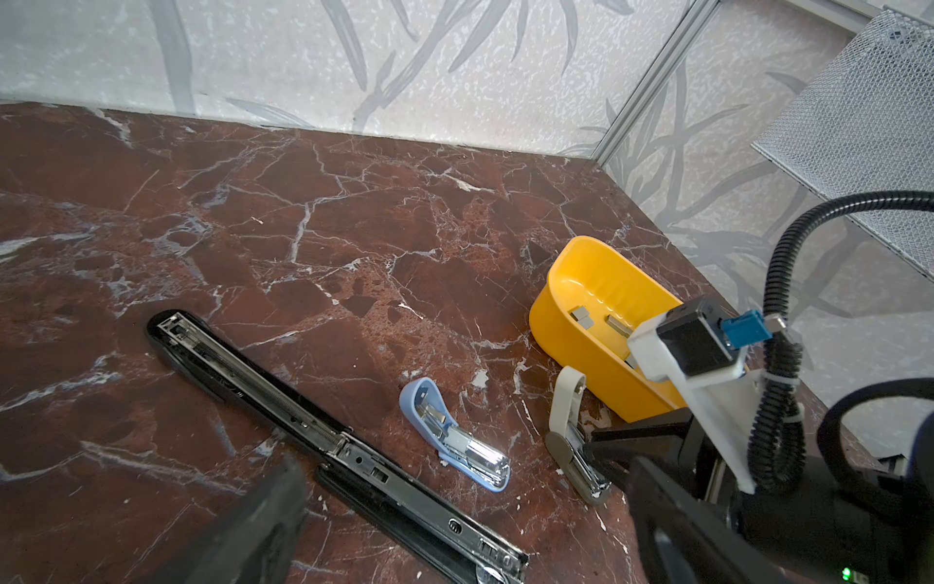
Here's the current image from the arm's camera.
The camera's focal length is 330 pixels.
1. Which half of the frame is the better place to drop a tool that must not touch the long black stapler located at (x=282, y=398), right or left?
Right.
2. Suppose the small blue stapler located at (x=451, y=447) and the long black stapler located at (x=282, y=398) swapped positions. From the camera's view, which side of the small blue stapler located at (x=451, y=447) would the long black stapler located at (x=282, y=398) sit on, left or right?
Right.
